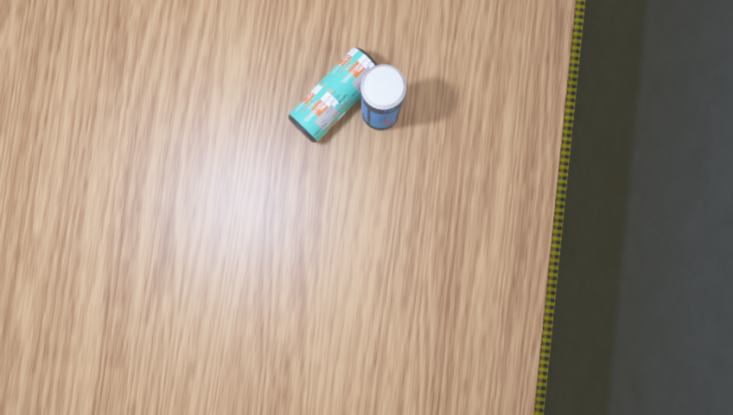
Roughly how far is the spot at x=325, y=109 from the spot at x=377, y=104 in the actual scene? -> 0.107 m.
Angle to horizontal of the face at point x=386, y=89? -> 0 deg.
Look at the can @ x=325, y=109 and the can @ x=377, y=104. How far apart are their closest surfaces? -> 0.004 m.
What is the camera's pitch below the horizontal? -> 87 deg.
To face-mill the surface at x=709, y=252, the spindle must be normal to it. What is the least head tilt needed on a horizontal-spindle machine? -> 0 deg.
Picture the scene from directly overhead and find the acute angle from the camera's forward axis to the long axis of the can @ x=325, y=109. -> 43 deg.
